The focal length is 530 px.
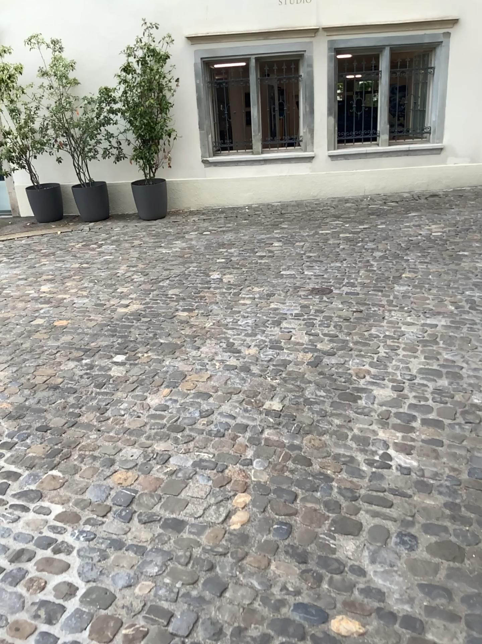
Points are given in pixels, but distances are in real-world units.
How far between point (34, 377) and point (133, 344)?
2.26 feet

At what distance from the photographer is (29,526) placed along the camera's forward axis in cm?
217

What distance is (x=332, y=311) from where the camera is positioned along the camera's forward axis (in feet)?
13.2

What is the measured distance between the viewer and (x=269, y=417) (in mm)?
2794

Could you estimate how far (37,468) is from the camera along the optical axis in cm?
255

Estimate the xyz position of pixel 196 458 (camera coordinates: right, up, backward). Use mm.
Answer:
(-211, -640, -2520)

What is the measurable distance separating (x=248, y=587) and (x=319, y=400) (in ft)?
4.12

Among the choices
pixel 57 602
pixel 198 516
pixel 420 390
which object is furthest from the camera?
pixel 420 390

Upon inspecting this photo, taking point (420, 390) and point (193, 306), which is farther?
point (193, 306)

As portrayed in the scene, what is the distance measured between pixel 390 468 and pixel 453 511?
325mm

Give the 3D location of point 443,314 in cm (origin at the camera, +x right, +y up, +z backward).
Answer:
(145, 5, -383)

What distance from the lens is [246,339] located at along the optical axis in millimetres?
3695

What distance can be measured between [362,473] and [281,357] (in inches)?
46.0

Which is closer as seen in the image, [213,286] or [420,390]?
[420,390]

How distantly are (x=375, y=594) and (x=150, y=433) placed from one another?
1.36 meters

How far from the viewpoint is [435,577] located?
185 centimetres

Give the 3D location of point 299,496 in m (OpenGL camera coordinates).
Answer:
(0.24, -0.72, -2.24)

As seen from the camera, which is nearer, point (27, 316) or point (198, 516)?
point (198, 516)

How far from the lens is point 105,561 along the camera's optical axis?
1.96 m

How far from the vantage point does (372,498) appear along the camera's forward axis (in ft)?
7.26

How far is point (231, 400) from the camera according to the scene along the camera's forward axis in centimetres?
298

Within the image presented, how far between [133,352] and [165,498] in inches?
61.2

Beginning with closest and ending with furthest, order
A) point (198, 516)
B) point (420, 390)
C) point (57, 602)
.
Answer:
point (57, 602) → point (198, 516) → point (420, 390)
